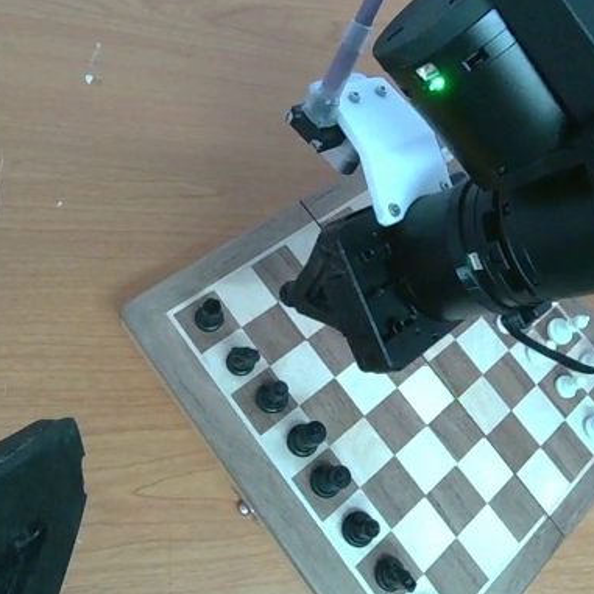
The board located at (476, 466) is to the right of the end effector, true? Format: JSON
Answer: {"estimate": true}
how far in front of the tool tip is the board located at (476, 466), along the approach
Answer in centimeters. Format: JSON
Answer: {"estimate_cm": 22.4}
